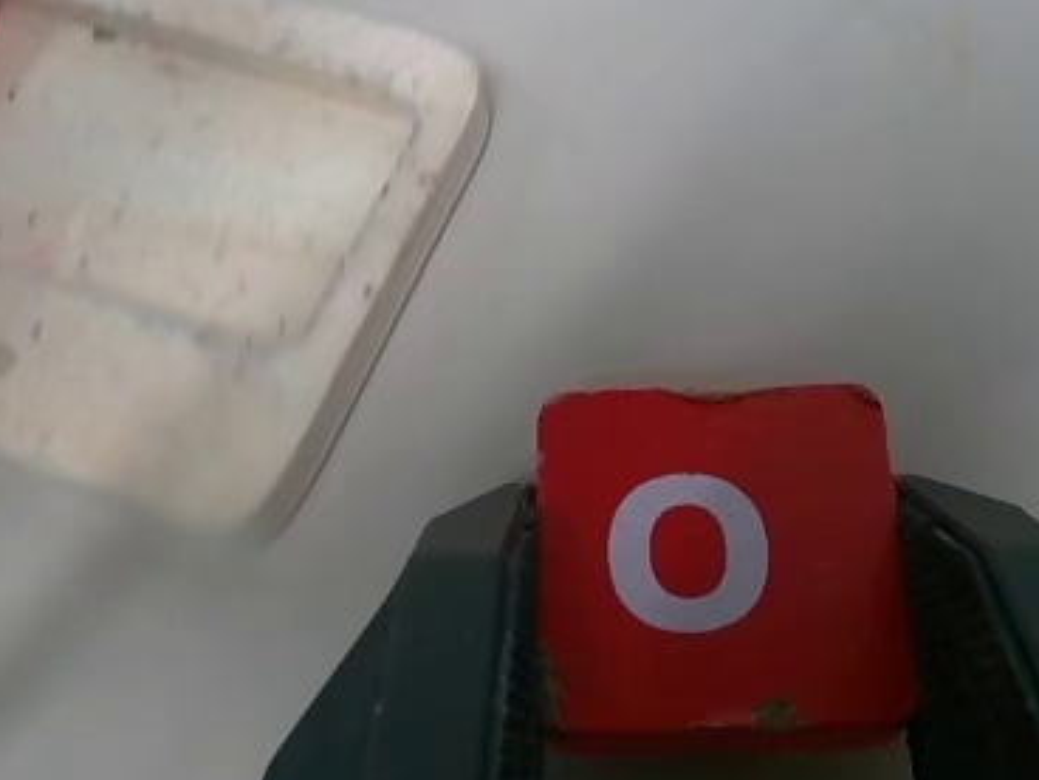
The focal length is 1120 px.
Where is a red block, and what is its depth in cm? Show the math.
Position in the image: (724, 609)
Opposite edges: (724, 398), (730, 751)
Span in pixels = √((730 - 724)² + (751 - 398)²) = 353 px
Real span ≈ 2.8 cm
Depth = focal length × real span / span in pixels = 1120 × 2.8 / 353 = 8.9 cm
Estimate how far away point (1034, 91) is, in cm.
12.1
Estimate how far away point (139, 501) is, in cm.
10.4
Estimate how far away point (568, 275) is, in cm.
11.6
